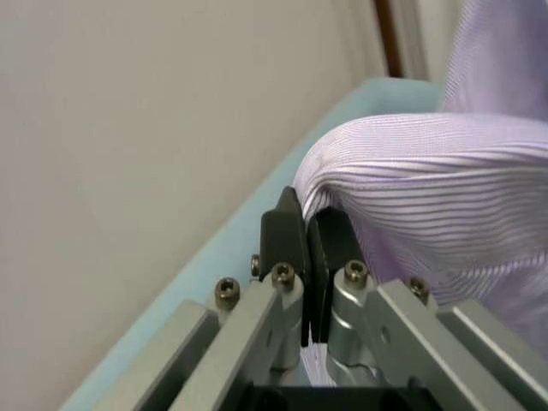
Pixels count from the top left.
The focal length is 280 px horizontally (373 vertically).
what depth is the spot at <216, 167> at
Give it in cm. 53 centimetres or so.
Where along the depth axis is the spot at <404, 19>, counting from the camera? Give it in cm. I'd say 69 centimetres.
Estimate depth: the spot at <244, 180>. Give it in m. 0.58 metres from the camera.
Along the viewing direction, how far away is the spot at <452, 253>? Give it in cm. About 12 centimetres.
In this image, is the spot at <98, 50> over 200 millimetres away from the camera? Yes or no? Yes
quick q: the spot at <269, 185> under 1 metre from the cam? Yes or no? Yes
